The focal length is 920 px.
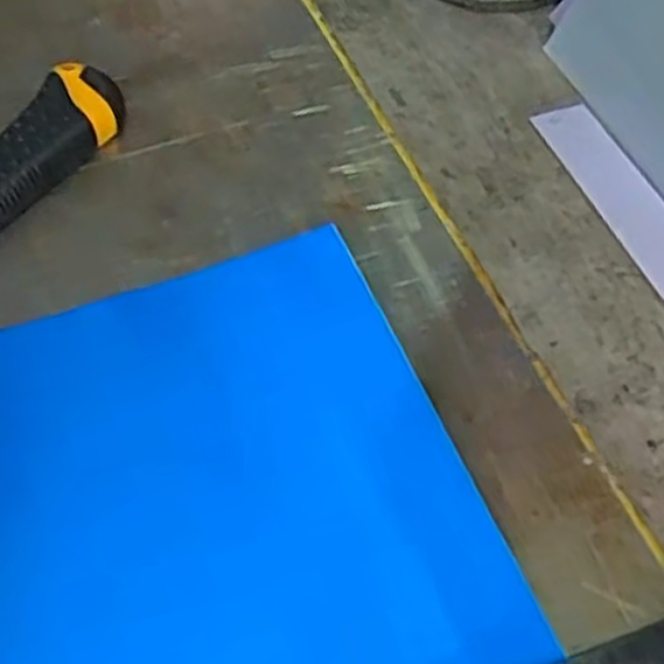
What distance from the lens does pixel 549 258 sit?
137.5cm

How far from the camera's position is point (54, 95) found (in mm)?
399

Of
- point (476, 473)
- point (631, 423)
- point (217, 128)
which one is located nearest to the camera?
point (476, 473)

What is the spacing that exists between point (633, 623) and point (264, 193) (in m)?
0.217

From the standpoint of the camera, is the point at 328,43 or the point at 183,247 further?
the point at 328,43

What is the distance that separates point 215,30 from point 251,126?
0.066 meters

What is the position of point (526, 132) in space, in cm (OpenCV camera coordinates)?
(32.1, -33.3, 153.6)

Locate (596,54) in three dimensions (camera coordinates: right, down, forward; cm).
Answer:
(45.6, -48.3, 160.5)

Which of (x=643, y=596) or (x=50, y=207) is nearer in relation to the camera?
(x=643, y=596)

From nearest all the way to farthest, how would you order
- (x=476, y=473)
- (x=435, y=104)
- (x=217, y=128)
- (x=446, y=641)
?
(x=446, y=641), (x=476, y=473), (x=217, y=128), (x=435, y=104)

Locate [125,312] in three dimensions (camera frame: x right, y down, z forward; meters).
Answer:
(-0.082, -0.008, 0.358)

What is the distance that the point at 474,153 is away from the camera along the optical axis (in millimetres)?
1502

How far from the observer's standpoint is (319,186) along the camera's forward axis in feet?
1.331

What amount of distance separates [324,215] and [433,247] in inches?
1.92

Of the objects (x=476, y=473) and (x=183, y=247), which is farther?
(x=183, y=247)

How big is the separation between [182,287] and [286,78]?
0.134 m

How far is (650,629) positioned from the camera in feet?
1.051

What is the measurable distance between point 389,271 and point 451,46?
1.317 m

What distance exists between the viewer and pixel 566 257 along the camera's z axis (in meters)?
1.383

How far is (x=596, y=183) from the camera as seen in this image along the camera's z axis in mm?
1423

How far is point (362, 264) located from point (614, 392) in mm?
959

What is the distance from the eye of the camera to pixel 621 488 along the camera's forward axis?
0.350m

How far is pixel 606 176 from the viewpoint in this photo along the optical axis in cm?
142.2
